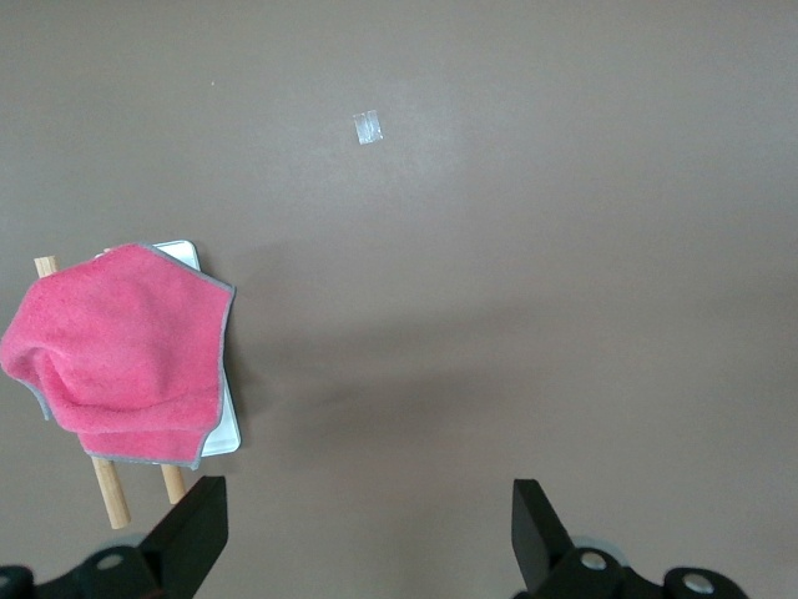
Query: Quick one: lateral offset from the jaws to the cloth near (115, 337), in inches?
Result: 9.0 inches left
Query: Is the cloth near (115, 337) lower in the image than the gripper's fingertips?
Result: no
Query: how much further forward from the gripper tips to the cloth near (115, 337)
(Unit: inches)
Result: 9.3 inches
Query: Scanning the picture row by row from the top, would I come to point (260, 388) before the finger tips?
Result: yes
